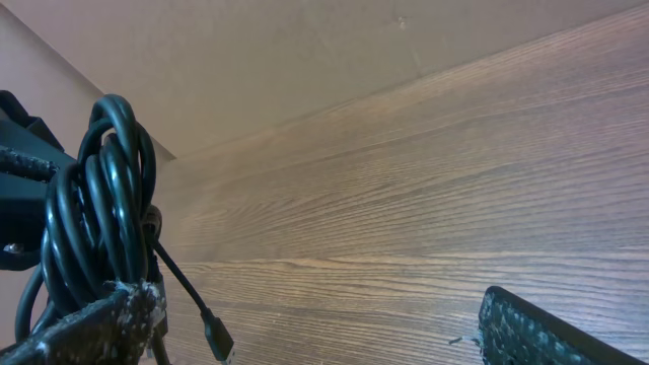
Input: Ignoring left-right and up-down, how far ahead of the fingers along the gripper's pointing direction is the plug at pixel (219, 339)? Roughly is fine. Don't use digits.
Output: Eight centimetres
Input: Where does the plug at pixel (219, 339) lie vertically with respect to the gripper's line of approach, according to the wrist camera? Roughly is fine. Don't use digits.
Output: Down by eleven centimetres
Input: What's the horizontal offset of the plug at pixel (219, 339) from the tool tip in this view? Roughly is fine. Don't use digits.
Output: Left by seven centimetres
